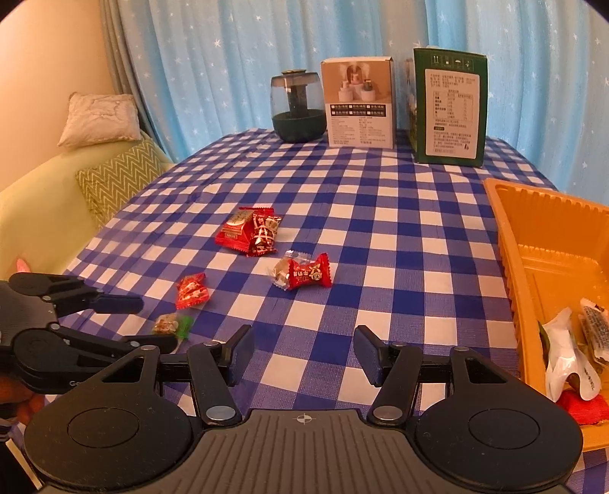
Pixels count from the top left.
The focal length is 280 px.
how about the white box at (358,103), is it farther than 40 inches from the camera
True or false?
false
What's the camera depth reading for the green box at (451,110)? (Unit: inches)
14.3 inches
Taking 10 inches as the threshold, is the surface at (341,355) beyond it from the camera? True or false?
false
